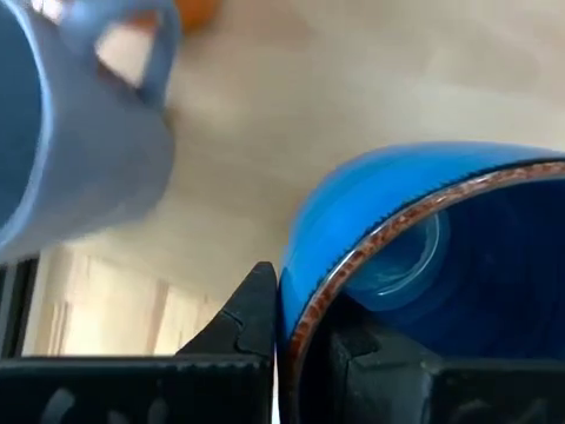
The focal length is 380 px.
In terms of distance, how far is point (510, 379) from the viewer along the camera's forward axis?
0.124 feet

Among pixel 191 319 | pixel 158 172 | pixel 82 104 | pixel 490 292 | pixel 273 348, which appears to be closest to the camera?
pixel 273 348

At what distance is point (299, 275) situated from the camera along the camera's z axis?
3.28 inches

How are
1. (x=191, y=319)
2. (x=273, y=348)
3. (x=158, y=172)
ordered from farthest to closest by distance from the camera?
1. (x=191, y=319)
2. (x=158, y=172)
3. (x=273, y=348)

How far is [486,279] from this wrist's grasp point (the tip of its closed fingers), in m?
0.075

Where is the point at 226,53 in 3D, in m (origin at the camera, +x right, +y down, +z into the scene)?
(-0.027, -0.077, 0.183)

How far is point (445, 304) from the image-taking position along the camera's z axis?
0.145 m

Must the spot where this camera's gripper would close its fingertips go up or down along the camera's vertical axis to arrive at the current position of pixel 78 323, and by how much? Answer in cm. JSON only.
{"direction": "down", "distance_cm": 5.6}

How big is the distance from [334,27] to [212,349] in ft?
0.532

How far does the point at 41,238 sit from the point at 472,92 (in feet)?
0.579

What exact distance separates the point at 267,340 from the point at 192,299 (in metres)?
0.185

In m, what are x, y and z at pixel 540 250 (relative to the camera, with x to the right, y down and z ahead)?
(0.078, 0.012, 0.121)

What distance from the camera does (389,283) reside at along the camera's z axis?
0.512ft

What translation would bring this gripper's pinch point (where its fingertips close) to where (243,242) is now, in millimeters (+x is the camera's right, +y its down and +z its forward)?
(-21, -5, 76)

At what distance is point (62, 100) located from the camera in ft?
0.296

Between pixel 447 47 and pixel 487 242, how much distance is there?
3.51 inches

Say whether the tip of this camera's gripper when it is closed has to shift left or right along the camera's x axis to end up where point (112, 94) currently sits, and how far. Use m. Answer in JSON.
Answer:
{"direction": "left", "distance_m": 0.057}

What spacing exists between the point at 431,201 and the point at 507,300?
0.085 m

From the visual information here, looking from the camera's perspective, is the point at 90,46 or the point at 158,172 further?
the point at 158,172

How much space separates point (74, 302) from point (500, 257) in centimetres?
24.7

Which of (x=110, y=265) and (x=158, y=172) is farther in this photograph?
(x=110, y=265)

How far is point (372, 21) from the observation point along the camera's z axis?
0.574 ft

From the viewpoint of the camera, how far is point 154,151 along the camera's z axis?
0.158 metres

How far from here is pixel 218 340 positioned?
63mm

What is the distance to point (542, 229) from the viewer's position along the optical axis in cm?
11.8

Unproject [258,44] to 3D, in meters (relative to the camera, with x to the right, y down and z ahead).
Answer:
(-0.012, -0.080, 0.182)

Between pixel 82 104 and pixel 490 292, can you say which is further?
pixel 490 292
